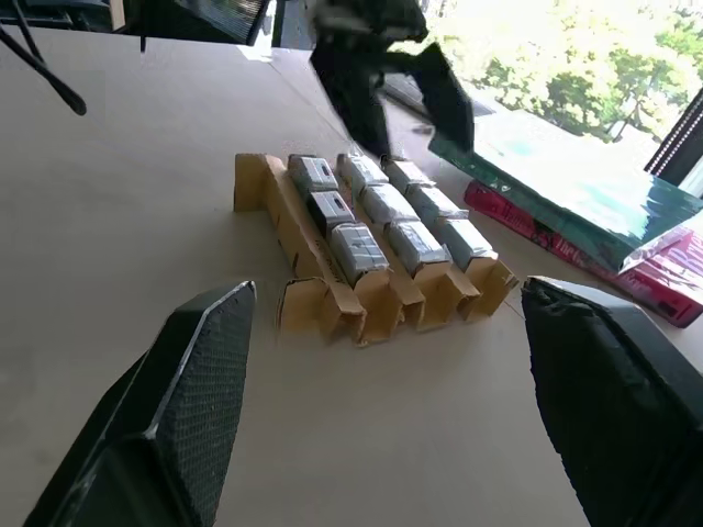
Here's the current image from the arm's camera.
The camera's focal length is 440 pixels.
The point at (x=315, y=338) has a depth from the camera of 27.6 cm.
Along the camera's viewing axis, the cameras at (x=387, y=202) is 31.1 cm out.
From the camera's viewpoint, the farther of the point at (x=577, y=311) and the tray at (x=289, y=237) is the tray at (x=289, y=237).
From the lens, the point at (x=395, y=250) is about 29.0 cm away.
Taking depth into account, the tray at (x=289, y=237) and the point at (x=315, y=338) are 7.5 cm apart.
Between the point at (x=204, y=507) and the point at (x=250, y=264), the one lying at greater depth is the point at (x=250, y=264).
